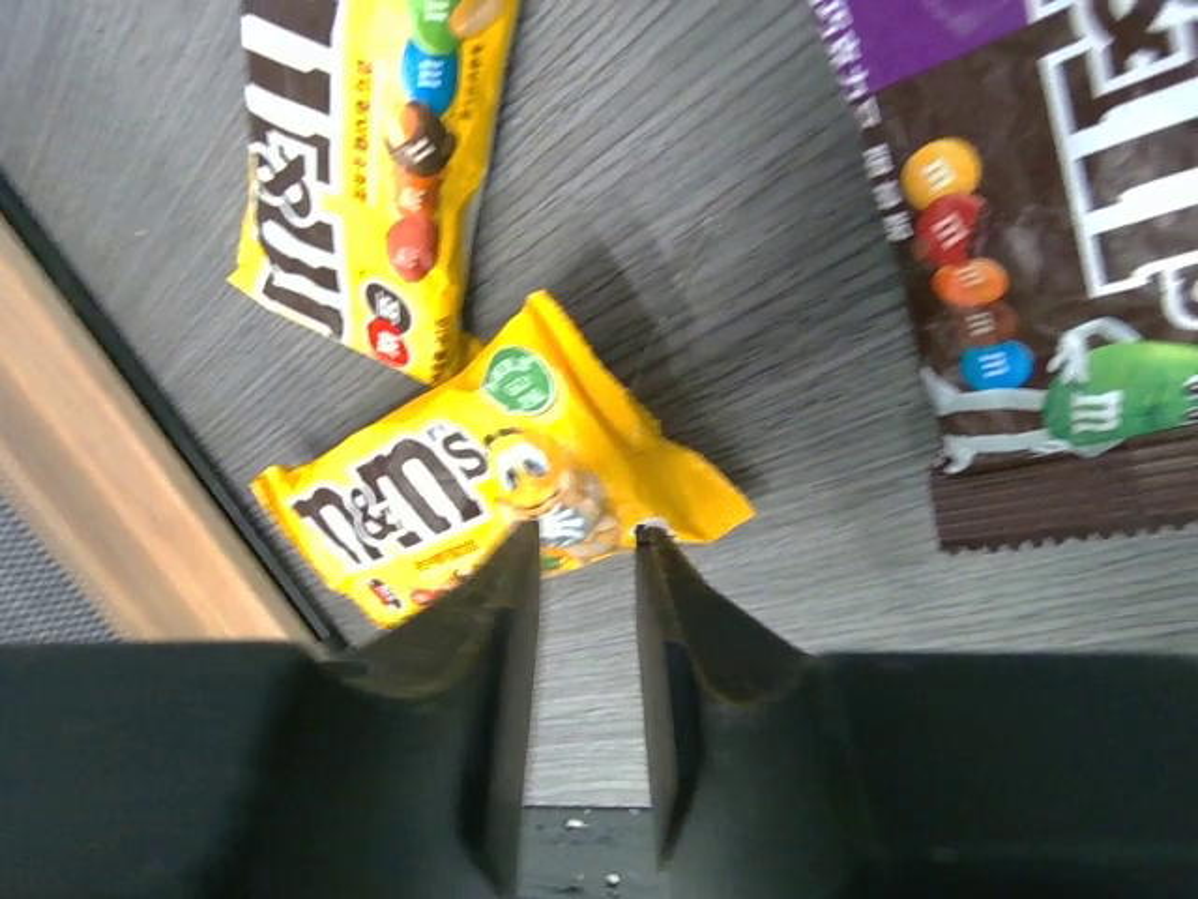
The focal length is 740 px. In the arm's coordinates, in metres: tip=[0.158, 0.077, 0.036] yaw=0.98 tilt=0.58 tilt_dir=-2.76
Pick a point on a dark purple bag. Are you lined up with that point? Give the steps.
Dark purple bag: at (1047, 242)
Going straight down, the gripper lands at: (609, 512)
Gap right in the picture ≈ 0.063 m
Gap up in the picture ≈ 0.069 m
Picture right, in the arm's axes = (cos(yaw), sin(yaw)) = (cos(0.98), sin(0.98)) = (0.557, 0.830)
Picture up, in the arm's axes = (-sin(yaw), cos(yaw)) = (-0.830, 0.557)
Move = gap right · picture right + gap up · picture up = 0.063 · (0.557, 0.830) + 0.069 · (-0.830, 0.557) = (-0.022, 0.091) m
Target = tip + move = (0.158, 0.077) + (-0.022, 0.091) = (0.136, 0.168) m
Length of the move = √((-0.022)² + 0.091²) = 0.094 m
Lined up (within 0.02 m)? 0.094 ≥ 0.02, so no
